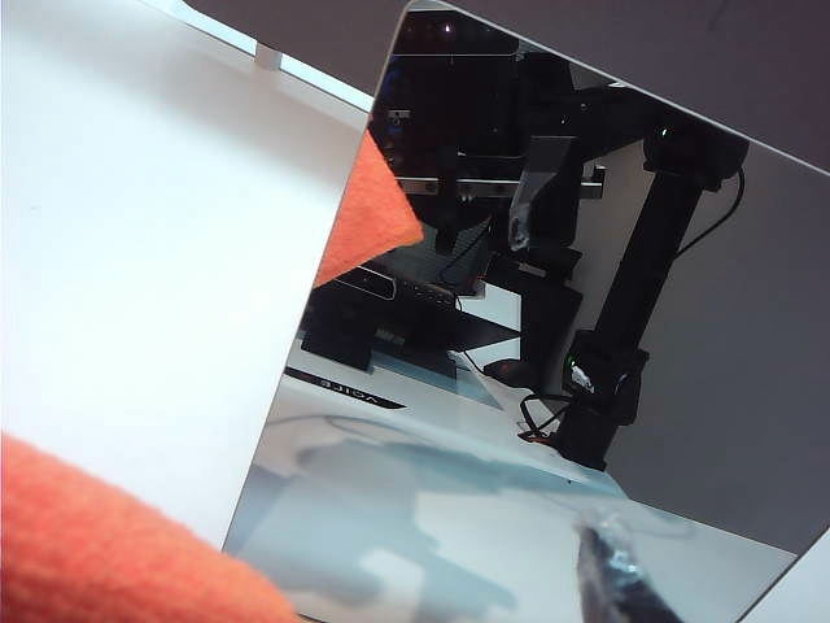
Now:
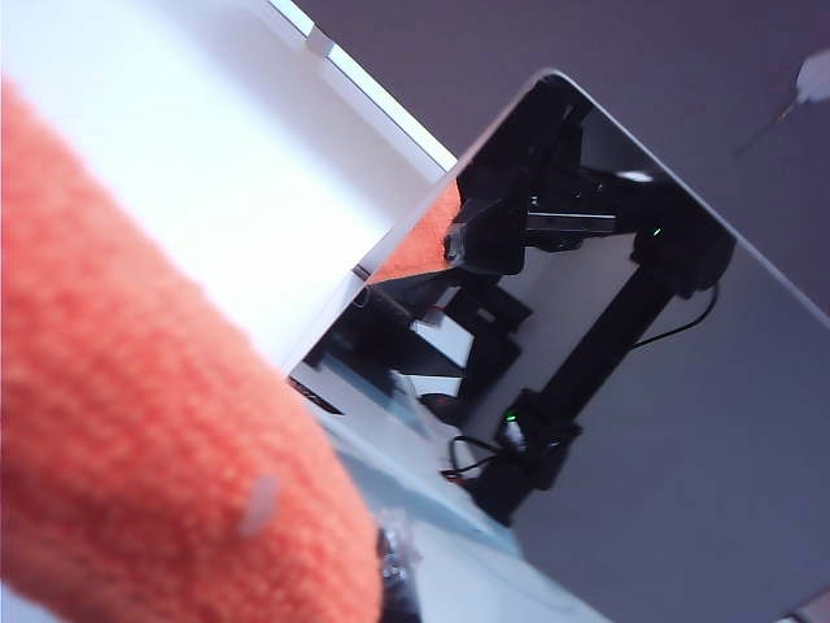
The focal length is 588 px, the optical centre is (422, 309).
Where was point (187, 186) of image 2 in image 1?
[169, 234]
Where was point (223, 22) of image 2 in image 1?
[169, 68]
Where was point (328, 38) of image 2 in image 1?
[274, 50]
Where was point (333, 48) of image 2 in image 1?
[283, 59]
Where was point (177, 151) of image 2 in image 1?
[151, 204]
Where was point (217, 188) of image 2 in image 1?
[198, 228]
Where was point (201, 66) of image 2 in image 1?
[157, 117]
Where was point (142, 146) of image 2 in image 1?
[116, 209]
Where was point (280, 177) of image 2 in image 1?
[259, 198]
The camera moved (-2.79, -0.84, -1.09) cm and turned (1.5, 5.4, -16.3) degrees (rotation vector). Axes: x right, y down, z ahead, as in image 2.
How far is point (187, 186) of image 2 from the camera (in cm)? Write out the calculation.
Match in image 1: (169, 234)
Lens distortion: small
With the camera's turn undone = (169, 234) rotated by (-1.5, -5.4, 16.3) degrees = (133, 168)
Disparity in x = 133 - 187 = -54 px
Pixels from centre = 133 - 422 = -289 px
Depth = (focal length * move right - pixels from centre * move ahead) / disparity = (588 * (-2.79) - (-289) * (-1.09)) / (-54) = (-1640.52 - 315.01) / (-54) = -1955.53 / (-54) = 36.2 cm
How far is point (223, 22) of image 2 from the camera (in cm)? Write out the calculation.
Match in image 1: (169, 68)
Lens distortion: small
With the camera's turn undone = (169, 68) rotated by (-1.5, -5.4, 16.3) degrees = (184, 6)
Disparity in x = 184 - 223 = -39 px
Pixels from centre = 184 - 422 = -238 px
Depth = (focal length * move right - pixels from centre * move ahead) / disparity = (588 * (-2.79) - (-238) * (-1.09)) / (-39) = (-1640.52 - 259.42) / (-39) = -1899.94 / (-39) = 48.7 cm
